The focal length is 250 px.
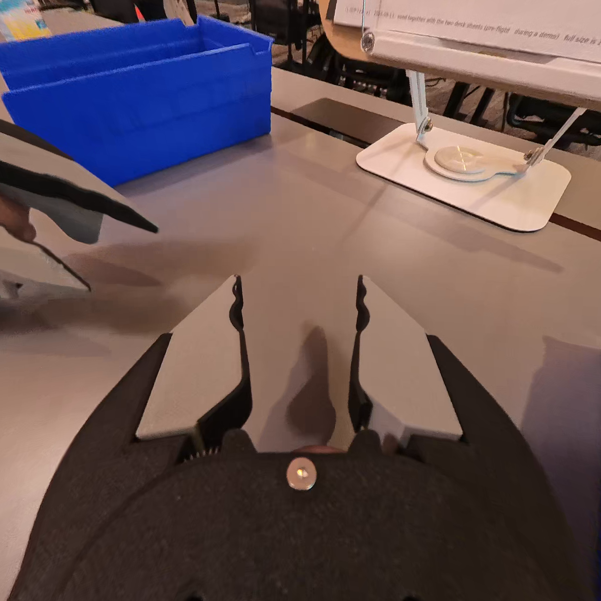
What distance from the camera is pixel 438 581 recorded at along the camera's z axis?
0.038 meters

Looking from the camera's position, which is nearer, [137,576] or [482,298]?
[137,576]

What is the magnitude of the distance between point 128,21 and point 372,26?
7.033 feet

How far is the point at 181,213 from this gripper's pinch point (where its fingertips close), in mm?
204

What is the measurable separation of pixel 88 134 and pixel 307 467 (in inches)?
14.45

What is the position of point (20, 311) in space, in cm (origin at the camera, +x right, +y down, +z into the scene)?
(-23.4, 1.0, 21.1)

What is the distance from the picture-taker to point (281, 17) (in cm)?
209.7

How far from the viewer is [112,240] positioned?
25.9 centimetres

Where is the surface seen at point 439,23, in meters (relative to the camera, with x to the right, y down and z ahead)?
(0.106, -0.210, 0.191)

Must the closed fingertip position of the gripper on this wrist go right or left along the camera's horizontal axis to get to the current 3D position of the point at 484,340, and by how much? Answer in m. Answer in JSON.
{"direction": "right", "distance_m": 0.139}

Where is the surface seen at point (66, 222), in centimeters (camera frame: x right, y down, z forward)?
(-16.8, -5.6, 18.1)

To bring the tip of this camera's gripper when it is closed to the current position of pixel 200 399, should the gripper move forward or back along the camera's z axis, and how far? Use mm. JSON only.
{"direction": "back", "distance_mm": 85}

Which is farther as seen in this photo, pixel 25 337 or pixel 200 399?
pixel 25 337

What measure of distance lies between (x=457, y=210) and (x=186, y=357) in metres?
0.310

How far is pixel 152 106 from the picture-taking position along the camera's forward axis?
277mm

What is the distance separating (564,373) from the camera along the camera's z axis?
174mm

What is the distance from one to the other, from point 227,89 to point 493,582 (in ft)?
1.384

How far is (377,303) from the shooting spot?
0.108 meters

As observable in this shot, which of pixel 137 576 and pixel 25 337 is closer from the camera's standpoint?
pixel 137 576

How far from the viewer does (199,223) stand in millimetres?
272

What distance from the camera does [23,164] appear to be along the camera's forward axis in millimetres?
147

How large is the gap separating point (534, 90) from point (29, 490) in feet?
1.330

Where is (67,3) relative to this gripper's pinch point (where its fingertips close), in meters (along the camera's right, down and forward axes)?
(-2.734, -3.474, 2.810)

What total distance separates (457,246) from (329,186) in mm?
159

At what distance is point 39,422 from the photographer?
0.162 meters

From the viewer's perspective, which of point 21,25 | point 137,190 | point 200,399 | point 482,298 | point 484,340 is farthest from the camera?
point 21,25

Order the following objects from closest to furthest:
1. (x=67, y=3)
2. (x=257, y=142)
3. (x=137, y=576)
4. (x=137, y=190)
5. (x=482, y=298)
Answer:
(x=137, y=576)
(x=482, y=298)
(x=137, y=190)
(x=257, y=142)
(x=67, y=3)
